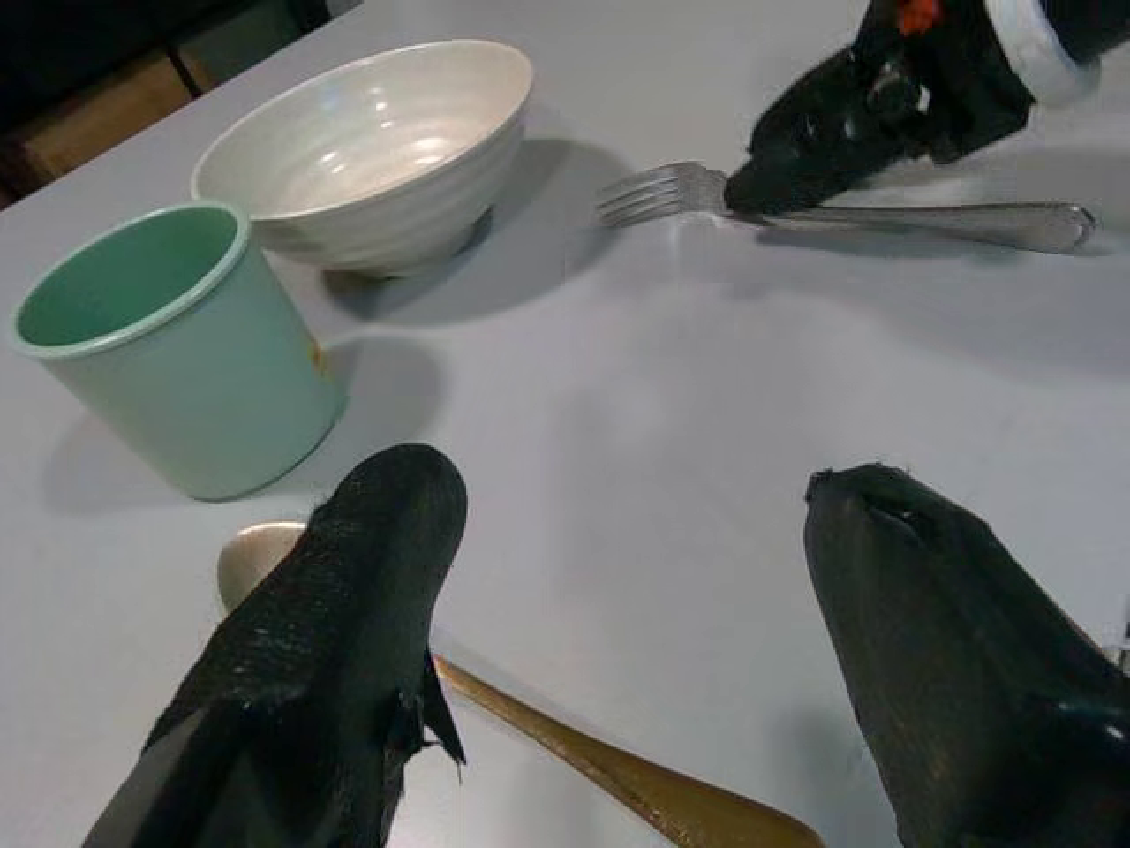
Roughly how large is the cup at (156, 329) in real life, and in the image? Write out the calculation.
Physical size ≈ 10.6 cm
Edges: (104, 236), (247, 492)
Size in the image = √((247 - 104)² + (492 - 236)²) = 293 px
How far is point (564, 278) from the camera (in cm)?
31.4
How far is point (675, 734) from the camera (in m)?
0.178
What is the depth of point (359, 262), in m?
0.294
